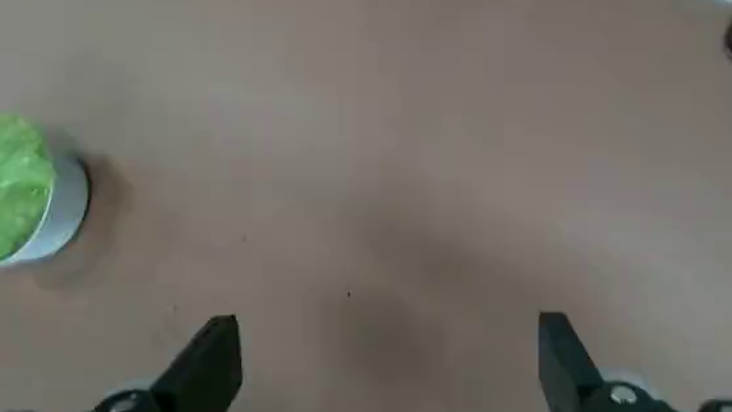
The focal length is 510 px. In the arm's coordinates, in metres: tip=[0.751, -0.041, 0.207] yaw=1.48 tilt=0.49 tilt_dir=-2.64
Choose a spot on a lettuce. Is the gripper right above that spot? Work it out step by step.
Lettuce: pixel (17, 201)
Going straight down, the gripper lands at: (498, 300)
Gap right in the image ~ -0.398 m
Gap up in the image ~ 0.082 m
Image right, in the arm's axes = (cos(yaw), sin(yaw)) = (cos(1.48), sin(1.48)) = (0.091, 0.996)
Image up, in the arm's axes = (-sin(yaw), cos(yaw)) = (-0.996, 0.091)
Move = gap right * image right + gap up * image up = -0.398 * (0.091, 0.996) + 0.082 * (-0.996, 0.091) = (-0.118, -0.389) m
Goal = tip + move = (0.751, -0.041) + (-0.118, -0.389) = (0.633, -0.430) m
Distance to move = sqrt((-0.118)**2 + (-0.389)**2) = 0.407 m
Lined up (within 0.02 m)? 0.407 >= 0.02, so no
